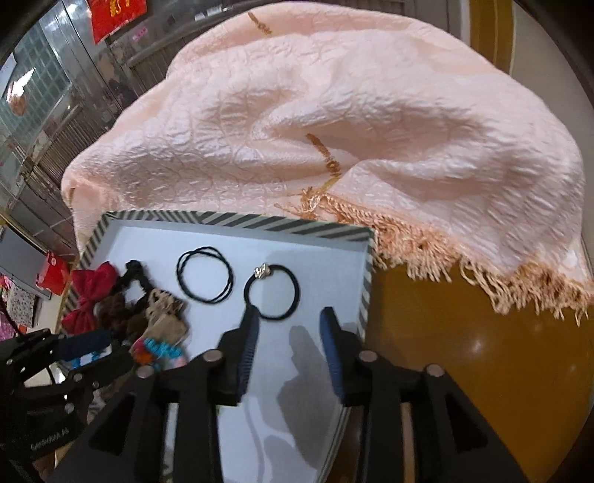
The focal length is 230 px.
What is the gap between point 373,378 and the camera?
0.215 feet

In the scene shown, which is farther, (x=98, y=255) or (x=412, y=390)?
(x=98, y=255)

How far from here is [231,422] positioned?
5.34 inches

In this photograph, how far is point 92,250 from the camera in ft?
0.733

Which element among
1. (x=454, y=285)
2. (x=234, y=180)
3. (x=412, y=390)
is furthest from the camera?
(x=234, y=180)

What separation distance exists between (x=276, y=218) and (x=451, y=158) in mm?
137

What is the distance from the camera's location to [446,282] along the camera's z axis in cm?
15.5

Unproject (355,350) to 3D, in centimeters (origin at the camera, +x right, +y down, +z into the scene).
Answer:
(2.8, 4.0, 8.5)

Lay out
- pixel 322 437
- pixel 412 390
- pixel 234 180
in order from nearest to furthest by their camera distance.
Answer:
pixel 412 390
pixel 322 437
pixel 234 180

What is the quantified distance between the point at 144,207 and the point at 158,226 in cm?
6.6

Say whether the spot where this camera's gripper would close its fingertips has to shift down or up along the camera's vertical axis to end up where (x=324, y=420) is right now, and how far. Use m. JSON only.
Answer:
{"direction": "down", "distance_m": 0.080}

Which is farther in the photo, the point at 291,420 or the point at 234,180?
the point at 234,180

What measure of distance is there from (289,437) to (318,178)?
223 millimetres

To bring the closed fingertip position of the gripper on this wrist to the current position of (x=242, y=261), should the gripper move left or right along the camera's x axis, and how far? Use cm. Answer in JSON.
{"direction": "left", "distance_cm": 4.0}

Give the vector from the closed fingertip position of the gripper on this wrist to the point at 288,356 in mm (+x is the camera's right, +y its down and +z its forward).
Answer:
(0, 38, 24)

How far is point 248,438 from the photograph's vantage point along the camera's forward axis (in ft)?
0.419

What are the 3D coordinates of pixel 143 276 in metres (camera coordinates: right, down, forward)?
(-0.148, 0.024, 0.200)

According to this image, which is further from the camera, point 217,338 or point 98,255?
point 98,255

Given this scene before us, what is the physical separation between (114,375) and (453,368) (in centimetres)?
24.7

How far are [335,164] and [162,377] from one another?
0.678 feet

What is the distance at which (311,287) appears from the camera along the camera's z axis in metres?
0.173

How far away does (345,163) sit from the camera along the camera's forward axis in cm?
19.6

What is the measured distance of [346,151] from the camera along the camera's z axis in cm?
18.6

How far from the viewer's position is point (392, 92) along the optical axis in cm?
11.2

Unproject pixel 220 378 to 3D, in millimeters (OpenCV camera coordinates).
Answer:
(-24, 45, 71)

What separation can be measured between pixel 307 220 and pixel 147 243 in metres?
0.195

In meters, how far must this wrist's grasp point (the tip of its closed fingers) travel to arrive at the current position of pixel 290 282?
0.051
